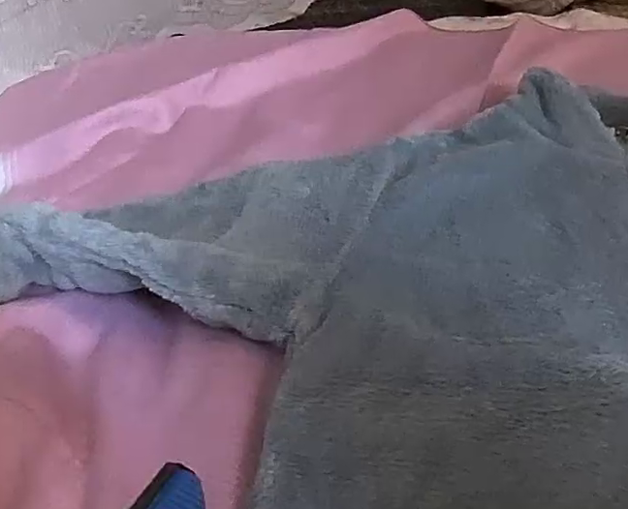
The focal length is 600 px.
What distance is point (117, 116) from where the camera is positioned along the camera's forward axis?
0.451m

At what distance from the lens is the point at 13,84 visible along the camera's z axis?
0.699 meters

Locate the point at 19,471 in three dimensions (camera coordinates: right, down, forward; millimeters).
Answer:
(-117, 78, 200)

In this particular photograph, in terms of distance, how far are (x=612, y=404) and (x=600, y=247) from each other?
0.094 meters

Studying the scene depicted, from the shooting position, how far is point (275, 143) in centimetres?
39.2

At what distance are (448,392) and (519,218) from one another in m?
0.110

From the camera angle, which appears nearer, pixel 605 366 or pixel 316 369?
pixel 605 366

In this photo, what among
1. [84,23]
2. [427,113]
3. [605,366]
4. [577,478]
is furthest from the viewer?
[84,23]

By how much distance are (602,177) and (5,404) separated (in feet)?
0.992

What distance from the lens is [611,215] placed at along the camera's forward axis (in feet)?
0.831

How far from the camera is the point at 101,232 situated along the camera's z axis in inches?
9.15

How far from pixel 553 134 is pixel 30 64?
0.711 metres

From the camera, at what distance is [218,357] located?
235 millimetres

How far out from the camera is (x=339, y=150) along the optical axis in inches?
14.40

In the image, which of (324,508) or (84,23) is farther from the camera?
(84,23)

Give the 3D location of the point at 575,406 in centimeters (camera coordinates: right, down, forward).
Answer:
(7.8, 4.6, 16.4)

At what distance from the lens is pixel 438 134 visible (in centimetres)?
33.5

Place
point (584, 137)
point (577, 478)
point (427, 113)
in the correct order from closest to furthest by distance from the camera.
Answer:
point (577, 478) < point (584, 137) < point (427, 113)

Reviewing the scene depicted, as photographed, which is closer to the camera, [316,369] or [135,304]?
[316,369]

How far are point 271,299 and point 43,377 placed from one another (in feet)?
0.358

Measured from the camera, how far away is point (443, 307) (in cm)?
21.4

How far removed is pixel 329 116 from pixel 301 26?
0.317 m

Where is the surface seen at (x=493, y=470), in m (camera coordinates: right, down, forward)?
(0.049, 0.061, 0.154)
